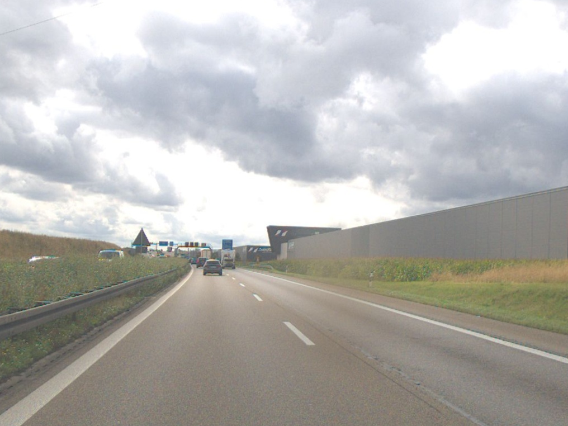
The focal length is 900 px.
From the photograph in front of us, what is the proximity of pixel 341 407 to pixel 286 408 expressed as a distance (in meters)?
0.59

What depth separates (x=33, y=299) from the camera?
51.8 feet

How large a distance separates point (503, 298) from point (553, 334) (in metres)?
13.8

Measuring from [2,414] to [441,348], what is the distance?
9419 mm

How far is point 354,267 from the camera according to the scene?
78416 millimetres

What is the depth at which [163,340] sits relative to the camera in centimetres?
1699

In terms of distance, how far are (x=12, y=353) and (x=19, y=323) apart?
0.43 m

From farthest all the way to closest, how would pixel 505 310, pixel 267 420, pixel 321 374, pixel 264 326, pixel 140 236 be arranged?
pixel 140 236 → pixel 505 310 → pixel 264 326 → pixel 321 374 → pixel 267 420

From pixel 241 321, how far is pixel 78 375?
1099 centimetres

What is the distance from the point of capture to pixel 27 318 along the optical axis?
1275 centimetres

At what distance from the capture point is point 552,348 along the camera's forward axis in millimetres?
16769

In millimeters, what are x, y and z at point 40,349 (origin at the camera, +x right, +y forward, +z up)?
(-3773, 13736, -2011)

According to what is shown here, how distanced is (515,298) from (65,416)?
26.2 m

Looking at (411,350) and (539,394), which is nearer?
(539,394)

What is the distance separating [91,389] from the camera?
10497 mm

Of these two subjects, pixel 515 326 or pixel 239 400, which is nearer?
pixel 239 400

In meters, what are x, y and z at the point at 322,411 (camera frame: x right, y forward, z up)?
(0.39, 9.18, -1.94)

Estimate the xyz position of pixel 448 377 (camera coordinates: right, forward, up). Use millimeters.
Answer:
(2225, 12284, -2122)

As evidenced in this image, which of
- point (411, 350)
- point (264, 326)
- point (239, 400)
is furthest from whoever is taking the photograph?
point (264, 326)

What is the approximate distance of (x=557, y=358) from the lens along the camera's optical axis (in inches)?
587

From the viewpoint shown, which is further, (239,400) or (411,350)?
(411,350)

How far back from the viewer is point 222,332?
18.9 metres

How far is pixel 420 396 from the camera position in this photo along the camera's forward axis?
1035 cm
